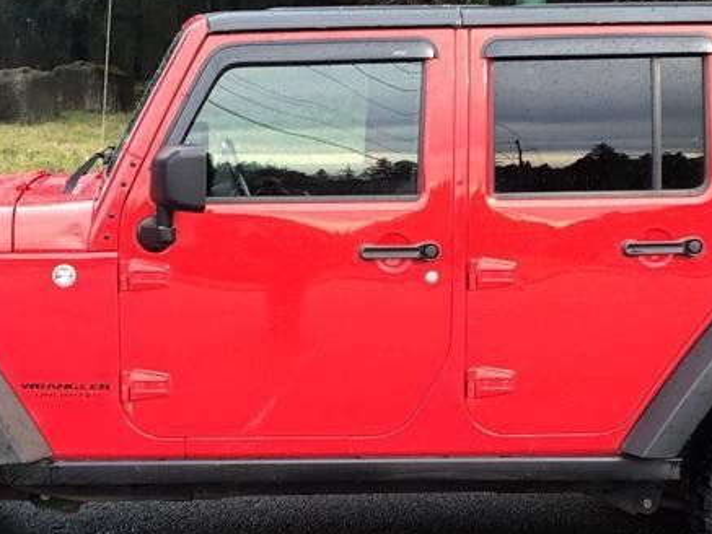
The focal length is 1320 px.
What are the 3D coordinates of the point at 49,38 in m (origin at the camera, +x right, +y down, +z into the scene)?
(-6.80, -5.05, 29.84)

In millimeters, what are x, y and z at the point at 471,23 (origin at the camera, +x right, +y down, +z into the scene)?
(349, -731, 4070)

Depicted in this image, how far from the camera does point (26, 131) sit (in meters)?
19.3

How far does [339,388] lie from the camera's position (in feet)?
13.1

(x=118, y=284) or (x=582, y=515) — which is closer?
(x=118, y=284)

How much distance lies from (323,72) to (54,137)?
1487cm

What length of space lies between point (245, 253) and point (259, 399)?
45cm

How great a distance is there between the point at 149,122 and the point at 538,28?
121 cm

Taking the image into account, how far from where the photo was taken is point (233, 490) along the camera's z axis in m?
4.04

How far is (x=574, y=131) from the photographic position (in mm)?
4030

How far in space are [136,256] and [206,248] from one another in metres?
0.21

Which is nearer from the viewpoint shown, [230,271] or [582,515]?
[230,271]

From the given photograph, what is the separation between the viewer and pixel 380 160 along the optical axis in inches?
158

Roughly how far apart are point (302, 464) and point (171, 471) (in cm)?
40

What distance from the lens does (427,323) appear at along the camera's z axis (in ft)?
13.1

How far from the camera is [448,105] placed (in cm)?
401

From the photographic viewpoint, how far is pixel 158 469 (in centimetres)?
399

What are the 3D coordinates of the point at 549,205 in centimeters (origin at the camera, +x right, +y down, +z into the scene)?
(58, -18, 399)

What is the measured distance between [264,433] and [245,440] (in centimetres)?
6

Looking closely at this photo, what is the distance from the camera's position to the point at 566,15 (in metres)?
4.09
